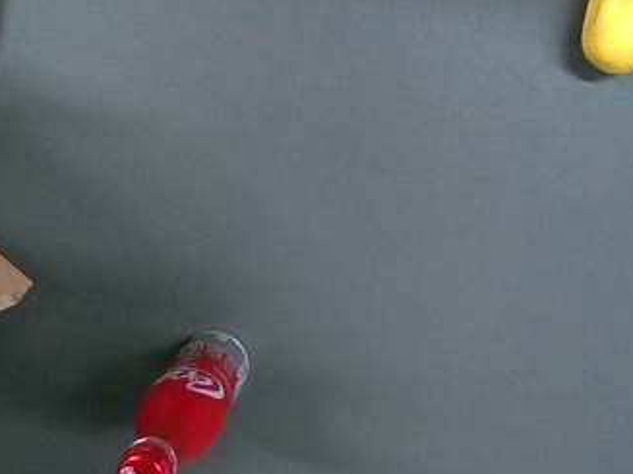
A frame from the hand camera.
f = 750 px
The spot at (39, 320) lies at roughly 57.0 centimeters from the camera.
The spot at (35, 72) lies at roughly 54.0 centimeters from the camera.
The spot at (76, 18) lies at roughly 53.3 centimeters from the camera.
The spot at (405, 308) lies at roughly 55.5 centimeters from the camera.
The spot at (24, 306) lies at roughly 56.8 centimeters from the camera.
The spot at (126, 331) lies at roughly 56.8 centimeters from the camera.
